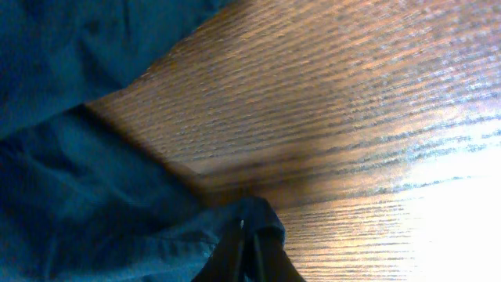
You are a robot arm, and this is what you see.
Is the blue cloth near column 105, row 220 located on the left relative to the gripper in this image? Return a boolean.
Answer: True
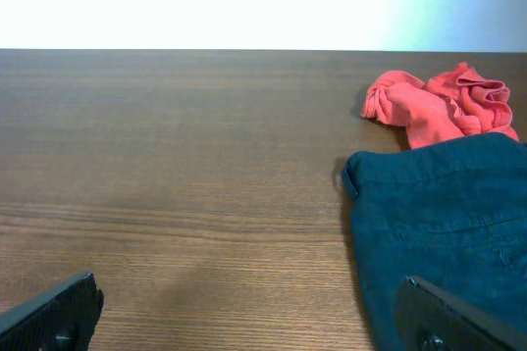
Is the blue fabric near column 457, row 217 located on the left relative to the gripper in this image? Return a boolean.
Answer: False
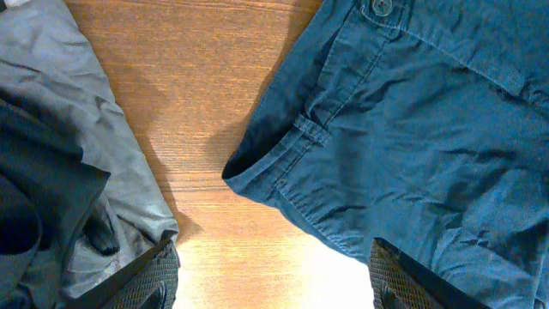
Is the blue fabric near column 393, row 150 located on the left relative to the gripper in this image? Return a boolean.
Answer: False
